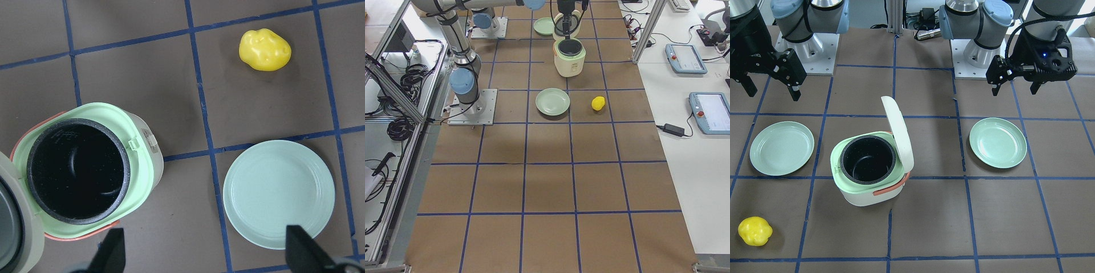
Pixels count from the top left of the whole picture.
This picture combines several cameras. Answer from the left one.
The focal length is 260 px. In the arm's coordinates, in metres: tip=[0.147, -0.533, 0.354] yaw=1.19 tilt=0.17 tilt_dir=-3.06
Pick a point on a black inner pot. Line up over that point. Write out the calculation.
Black inner pot: at (77, 170)
Spot straight below the gripper: (205, 176)
Error right in the image ≈ -0.219 m
Error up in the image ≈ 0.021 m
Image right, in the arm's axes = (cos(yaw), sin(yaw)) = (cos(1.19), sin(1.19)) = (0.372, 0.928)
Image up, in the arm's axes = (-sin(yaw), cos(yaw)) = (-0.928, 0.372)
Move = error right × image right + error up × image up = -0.219 × (0.372, 0.928) + 0.021 × (-0.928, 0.372) = (-0.101, -0.195) m
Goal = tip + move = (0.147, -0.533) + (-0.101, -0.195) = (0.046, -0.728) m
Distance to move = √((-0.101)² + (-0.195)²) = 0.220 m
Lined up to begin with (within 0.02 m)? 0.220 ≥ 0.02, so no
